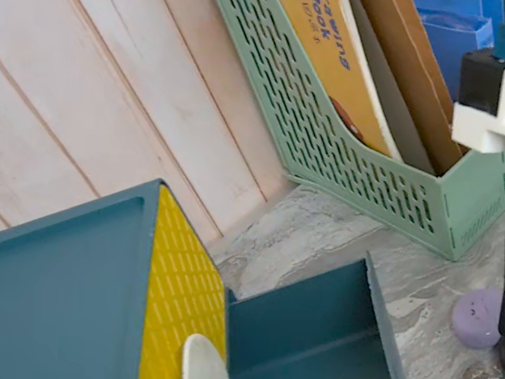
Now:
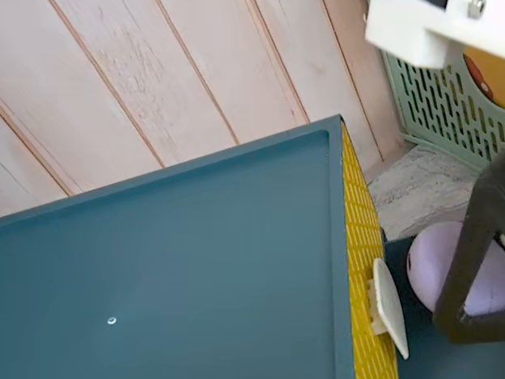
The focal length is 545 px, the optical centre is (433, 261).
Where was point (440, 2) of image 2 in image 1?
moved
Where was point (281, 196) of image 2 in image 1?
[83, 274]
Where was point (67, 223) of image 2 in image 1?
out of view
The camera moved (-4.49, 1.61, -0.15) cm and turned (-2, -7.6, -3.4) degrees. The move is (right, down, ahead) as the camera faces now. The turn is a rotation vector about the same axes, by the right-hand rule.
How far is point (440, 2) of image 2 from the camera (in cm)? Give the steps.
Same point in image 1: it moved, so can't triangulate
Depth by eye ≈ 17.1 cm
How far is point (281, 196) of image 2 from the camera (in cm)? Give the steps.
Same point in image 1: (83, 274)
Lens distortion: small
Corrected for the turn = (83, 274) rotated by (2, 7.6, 3.4) degrees = (178, 237)
Shift in x = 178 - 281 = -103 px
Pixels from centre = 178 - 433 = -255 px
Depth = (focal length × move right - pixels from centre × move ahead) / shift = (545 × (-4.49) - (-255) × (-0.15)) / (-103) = (-2447.05 - 38.25) / (-103) = -2485.3 / (-103) = 24.1 cm
